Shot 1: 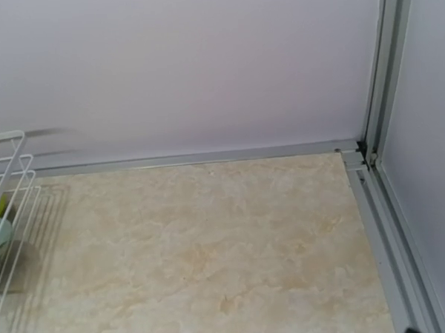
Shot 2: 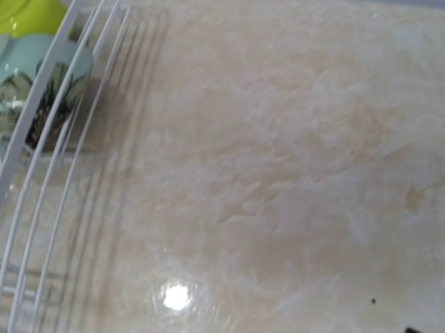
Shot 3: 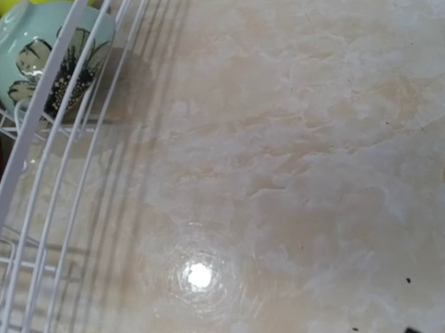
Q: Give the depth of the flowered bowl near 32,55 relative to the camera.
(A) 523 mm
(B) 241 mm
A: B
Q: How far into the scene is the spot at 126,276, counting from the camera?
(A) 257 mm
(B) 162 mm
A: A
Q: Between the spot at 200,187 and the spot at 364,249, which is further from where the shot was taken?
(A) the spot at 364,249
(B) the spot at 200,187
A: B
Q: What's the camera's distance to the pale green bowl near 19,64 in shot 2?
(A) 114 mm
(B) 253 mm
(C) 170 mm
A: B
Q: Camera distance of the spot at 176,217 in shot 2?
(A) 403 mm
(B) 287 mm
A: B
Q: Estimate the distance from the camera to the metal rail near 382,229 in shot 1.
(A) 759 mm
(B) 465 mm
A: B
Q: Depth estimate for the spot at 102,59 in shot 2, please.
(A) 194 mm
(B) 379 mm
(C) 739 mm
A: B
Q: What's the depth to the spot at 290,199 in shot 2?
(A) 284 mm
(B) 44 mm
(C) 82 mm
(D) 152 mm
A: A
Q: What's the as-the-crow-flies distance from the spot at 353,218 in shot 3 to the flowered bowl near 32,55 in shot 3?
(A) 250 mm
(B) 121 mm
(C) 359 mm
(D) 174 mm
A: A
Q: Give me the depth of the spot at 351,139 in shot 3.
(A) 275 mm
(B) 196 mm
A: A
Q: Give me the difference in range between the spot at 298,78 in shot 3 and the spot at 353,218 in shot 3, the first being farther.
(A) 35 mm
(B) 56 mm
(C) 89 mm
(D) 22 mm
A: B
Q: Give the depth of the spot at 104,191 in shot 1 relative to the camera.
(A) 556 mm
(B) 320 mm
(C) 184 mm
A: A
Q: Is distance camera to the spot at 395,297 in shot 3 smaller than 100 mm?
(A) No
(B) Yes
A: A
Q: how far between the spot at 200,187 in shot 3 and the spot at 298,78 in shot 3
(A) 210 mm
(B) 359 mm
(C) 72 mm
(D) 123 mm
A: D
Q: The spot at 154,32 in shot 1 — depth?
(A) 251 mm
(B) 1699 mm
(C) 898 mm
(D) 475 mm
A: D
